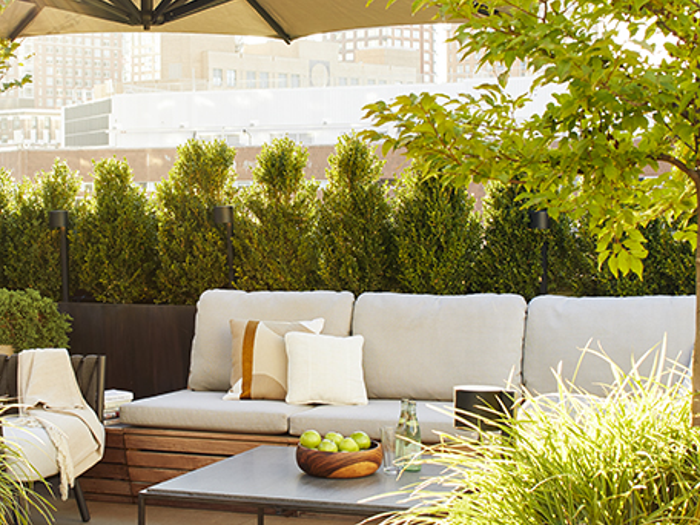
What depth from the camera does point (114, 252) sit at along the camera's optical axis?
6.45 metres

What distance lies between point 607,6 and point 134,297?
4.73m

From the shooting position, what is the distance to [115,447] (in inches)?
192

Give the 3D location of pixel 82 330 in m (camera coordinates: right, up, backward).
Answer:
(-1.67, -0.43, -6.41)

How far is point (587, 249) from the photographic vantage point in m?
5.67

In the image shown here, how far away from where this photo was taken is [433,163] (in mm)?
2306

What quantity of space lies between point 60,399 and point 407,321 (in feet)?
5.60

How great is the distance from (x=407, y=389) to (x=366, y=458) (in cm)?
156

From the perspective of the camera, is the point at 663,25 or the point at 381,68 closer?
the point at 663,25

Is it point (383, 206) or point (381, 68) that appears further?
point (381, 68)

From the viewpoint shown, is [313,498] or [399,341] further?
[399,341]

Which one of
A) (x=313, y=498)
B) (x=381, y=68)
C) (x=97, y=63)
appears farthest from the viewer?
(x=381, y=68)

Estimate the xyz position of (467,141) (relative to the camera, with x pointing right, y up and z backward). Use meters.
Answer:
(0.25, 0.26, -2.25)

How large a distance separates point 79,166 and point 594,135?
526 cm

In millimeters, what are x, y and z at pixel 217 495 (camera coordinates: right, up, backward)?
(-430, -754, -3356)

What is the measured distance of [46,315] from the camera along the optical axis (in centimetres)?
619

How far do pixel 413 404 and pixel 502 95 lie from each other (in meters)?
1.60

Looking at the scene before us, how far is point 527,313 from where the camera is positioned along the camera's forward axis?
5.16m

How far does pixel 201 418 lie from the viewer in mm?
4794

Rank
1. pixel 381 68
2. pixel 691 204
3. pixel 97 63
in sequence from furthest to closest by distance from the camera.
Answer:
pixel 381 68, pixel 97 63, pixel 691 204

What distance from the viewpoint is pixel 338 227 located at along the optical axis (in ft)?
19.7

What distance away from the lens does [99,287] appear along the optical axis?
655 cm

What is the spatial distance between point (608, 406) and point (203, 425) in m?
2.92
